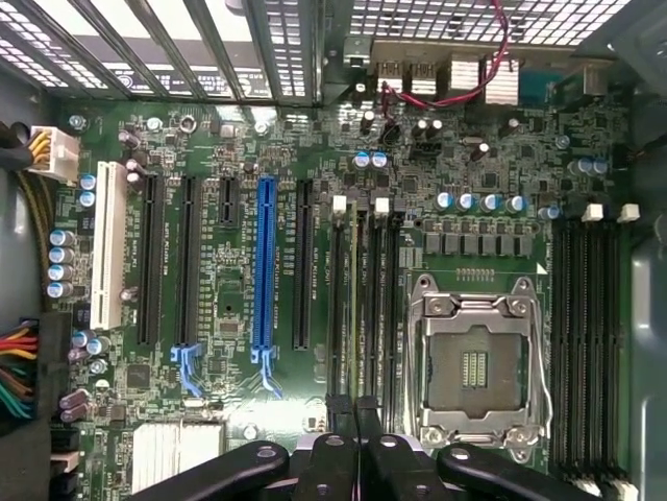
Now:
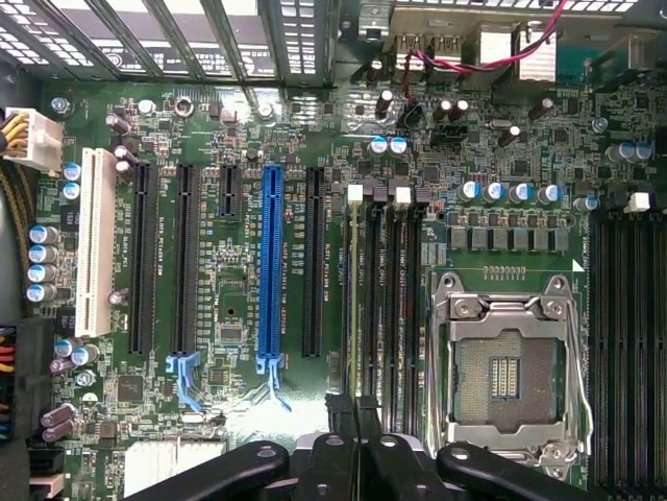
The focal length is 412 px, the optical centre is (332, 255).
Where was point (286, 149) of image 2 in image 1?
[279, 163]
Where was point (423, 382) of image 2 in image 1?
[401, 373]
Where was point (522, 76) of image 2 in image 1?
[488, 100]
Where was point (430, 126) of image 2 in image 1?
[409, 142]
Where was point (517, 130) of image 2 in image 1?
[486, 147]
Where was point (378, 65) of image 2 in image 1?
[362, 88]
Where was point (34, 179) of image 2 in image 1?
[54, 188]
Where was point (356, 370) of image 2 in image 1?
[341, 361]
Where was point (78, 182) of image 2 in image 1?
[93, 191]
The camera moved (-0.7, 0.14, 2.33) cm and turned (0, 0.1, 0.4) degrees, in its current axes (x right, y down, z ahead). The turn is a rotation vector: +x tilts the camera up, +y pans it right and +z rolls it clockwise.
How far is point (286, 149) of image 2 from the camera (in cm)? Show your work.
Same point in image 1: (279, 163)
Lens distortion: small
With the camera's turn undone = (279, 163) rotated by (0, -0.1, -0.4) degrees = (278, 163)
Shift in y = 163 - 149 = 14 px
Pixels from centre = 163 - 255 = -92 px
Depth = (focal length × move down - pixels from centre × move ahead) / shift = (412 × 0.14 - (-92) × 2.33) / 14 = (57.68 - (-214.36)) / 14 = 272.04 / 14 = 19.4 cm
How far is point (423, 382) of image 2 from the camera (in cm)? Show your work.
Same point in image 1: (401, 373)
Lens distortion: small
With the camera's turn undone = (401, 373) rotated by (0, -0.1, -0.4) degrees = (401, 372)
Shift in x = 401 - 423 = -22 px
Pixels from centre = 401 - 332 = 69 px
Depth = (focal length × move right - pixels from centre × move ahead) / shift = (412 × (-0.7) - 69 × 2.33) / (-22) = (-288.4 - 160.77) / (-22) = -449.17 / (-22) = 20.4 cm
